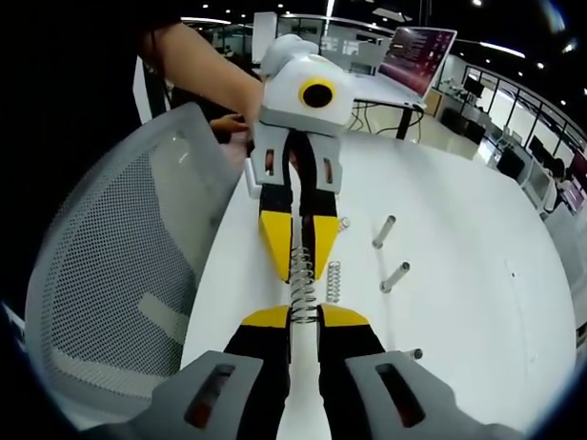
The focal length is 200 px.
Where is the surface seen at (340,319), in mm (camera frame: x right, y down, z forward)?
(22, 48, 87)

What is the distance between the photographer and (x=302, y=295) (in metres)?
0.127

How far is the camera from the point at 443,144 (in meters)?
2.564

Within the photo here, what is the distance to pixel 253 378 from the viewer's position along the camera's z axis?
4.7 centimetres

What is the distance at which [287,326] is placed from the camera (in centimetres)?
8.5

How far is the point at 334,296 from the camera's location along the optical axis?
0.223 meters

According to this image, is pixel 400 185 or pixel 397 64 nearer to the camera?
pixel 400 185

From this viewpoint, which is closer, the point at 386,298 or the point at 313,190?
the point at 313,190

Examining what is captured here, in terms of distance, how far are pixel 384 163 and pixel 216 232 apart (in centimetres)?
39.3

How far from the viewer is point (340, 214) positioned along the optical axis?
0.316 metres

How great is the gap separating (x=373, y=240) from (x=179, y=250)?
0.899ft

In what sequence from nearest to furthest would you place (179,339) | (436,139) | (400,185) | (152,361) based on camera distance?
(152,361), (179,339), (400,185), (436,139)

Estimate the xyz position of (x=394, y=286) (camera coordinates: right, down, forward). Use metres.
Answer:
(0.134, 0.088, 0.234)

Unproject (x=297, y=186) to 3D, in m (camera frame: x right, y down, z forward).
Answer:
(0.008, -0.061, 0.361)

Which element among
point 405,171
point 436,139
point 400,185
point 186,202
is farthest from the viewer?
point 436,139

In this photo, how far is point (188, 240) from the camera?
0.831ft

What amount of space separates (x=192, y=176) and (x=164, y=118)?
0.327 feet

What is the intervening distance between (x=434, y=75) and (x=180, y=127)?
53.1 centimetres

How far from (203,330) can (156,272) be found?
8.8 cm

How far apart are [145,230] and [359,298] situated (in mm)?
271

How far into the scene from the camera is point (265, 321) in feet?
0.291

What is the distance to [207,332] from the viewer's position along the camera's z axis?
189 mm

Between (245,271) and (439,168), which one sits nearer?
(245,271)
